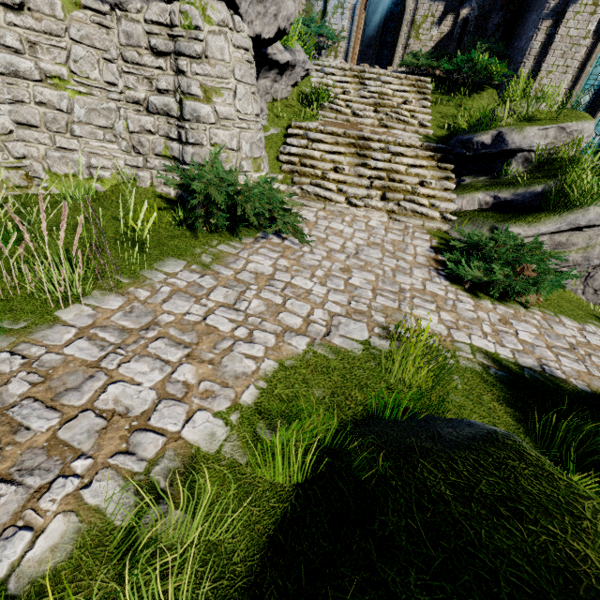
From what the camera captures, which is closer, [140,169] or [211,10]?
[211,10]

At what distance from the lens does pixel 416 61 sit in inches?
471

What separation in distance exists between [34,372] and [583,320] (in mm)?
8282

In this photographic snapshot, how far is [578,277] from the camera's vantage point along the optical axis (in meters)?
5.84

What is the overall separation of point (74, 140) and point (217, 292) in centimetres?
485

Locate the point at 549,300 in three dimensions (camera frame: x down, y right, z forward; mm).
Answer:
(9, 5055, 6070)

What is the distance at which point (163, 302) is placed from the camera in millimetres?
3641

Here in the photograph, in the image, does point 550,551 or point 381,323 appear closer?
point 550,551

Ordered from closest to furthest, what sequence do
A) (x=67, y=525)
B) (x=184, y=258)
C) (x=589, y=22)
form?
(x=67, y=525) < (x=184, y=258) < (x=589, y=22)

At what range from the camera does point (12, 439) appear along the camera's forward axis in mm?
2057

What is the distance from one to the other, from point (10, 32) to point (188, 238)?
15.1ft

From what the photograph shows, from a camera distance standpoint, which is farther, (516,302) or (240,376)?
(516,302)

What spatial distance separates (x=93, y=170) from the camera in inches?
241

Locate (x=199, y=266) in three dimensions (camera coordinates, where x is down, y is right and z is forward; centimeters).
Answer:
(-50, -150, 447)

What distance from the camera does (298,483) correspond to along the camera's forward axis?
88.3 inches

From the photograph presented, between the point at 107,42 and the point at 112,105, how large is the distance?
1.00m

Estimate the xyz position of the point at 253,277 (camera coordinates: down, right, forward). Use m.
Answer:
(-0.33, -0.70, 4.53)

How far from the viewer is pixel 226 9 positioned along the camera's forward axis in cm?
530

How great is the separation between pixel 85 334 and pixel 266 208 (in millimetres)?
3601

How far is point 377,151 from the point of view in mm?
8695

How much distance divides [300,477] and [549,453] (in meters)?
2.54

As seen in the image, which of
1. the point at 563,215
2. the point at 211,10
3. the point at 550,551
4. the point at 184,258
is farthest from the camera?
the point at 563,215

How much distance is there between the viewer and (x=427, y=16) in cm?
1252
